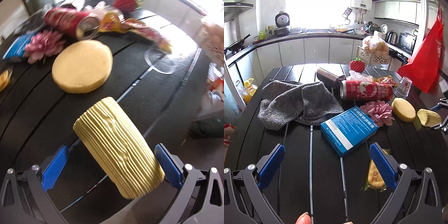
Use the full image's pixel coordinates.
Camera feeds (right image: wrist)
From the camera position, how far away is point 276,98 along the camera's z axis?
0.797ft

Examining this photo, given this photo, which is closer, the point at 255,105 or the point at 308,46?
the point at 255,105

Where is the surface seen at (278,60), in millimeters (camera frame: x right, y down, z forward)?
(-916, -848, 1387)

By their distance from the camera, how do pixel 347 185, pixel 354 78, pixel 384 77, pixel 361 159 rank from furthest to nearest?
pixel 384 77 → pixel 354 78 → pixel 361 159 → pixel 347 185

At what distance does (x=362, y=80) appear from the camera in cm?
35.6

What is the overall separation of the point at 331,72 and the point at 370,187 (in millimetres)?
317

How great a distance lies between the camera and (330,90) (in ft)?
1.11

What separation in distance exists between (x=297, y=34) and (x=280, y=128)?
1601 millimetres

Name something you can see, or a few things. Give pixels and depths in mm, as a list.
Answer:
- round yellow disc [403,109]: 281 mm
- blue box [349,128]: 209 mm
- orange wrapper [387,80]: 394 mm
- crumpled grey cloth [296,105]: 248 mm
- yellow oil bottle [249,89]: 656 mm
- yellow snack packet [376,177]: 154 mm

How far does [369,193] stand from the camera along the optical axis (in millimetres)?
145

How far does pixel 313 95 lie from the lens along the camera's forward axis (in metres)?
0.26

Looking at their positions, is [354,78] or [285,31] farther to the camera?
[285,31]

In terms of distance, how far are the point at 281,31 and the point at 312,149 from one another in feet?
6.03

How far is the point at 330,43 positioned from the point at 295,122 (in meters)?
1.60

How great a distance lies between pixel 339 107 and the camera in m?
0.26

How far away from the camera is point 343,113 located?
23.6 cm

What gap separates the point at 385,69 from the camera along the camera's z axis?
1.06 metres

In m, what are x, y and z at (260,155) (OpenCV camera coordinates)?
(-0.162, 0.093, 0.170)
